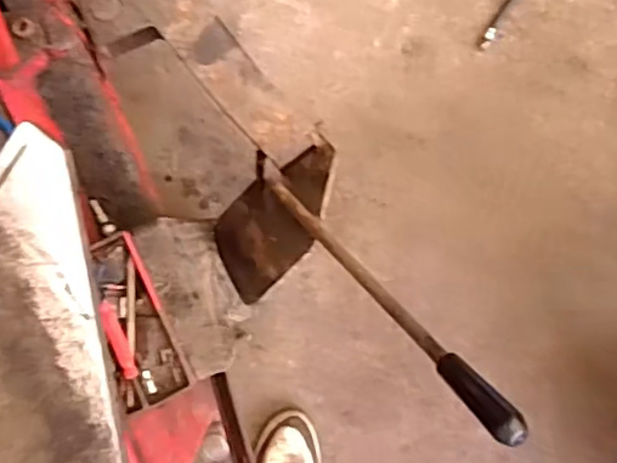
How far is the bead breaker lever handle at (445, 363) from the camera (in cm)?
65.0
